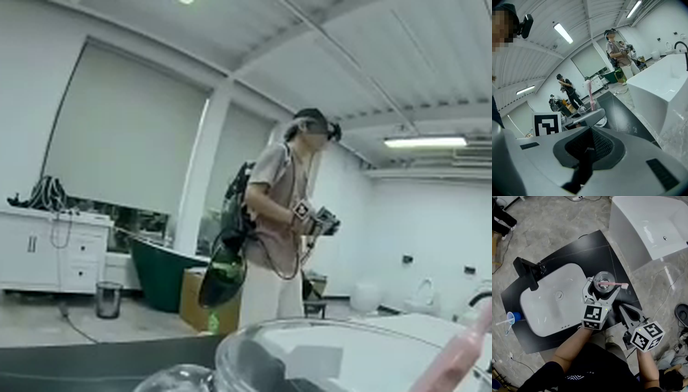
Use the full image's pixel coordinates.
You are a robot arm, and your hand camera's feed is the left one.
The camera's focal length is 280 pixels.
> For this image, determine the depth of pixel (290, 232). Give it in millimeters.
1438 millimeters
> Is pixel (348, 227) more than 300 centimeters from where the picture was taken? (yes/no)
yes
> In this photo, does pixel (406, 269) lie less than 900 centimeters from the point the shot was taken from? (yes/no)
yes
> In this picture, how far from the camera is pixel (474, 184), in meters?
3.339 meters
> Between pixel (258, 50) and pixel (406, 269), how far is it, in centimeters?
381.1 centimeters
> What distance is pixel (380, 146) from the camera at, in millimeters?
4382 millimeters
